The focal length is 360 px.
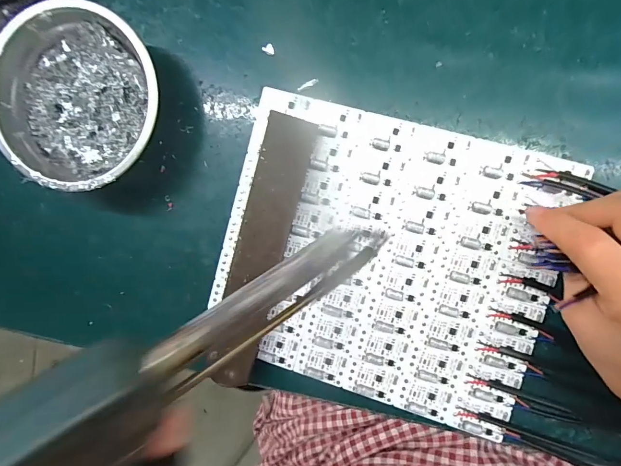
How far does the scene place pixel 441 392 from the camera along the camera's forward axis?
0.837ft

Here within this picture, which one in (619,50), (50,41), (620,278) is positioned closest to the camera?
(620,278)

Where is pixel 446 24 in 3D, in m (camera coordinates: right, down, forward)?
(0.096, -0.147, 0.254)

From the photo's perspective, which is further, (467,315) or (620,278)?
(467,315)

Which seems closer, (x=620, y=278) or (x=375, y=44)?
(x=620, y=278)

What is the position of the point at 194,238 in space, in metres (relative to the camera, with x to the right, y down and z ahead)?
(-0.093, 0.005, 0.290)

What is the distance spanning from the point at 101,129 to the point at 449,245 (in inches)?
11.13

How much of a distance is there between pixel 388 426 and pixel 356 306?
13.1cm

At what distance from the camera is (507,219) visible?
246 mm

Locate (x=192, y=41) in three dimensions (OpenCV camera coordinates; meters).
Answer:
(-0.091, -0.148, 0.285)

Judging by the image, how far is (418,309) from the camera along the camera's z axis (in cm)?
25.7

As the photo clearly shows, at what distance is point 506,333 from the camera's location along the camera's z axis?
24.6cm

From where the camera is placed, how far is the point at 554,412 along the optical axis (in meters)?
0.239

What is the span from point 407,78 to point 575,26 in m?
0.113

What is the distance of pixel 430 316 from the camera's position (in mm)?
256

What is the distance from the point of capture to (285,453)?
354 mm

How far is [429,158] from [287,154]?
0.101 metres

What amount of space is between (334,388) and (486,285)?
0.451 ft

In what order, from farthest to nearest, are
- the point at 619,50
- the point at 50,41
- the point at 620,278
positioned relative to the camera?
the point at 50,41
the point at 619,50
the point at 620,278

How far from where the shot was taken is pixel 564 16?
0.240 m

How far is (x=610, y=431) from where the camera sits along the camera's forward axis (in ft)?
0.769
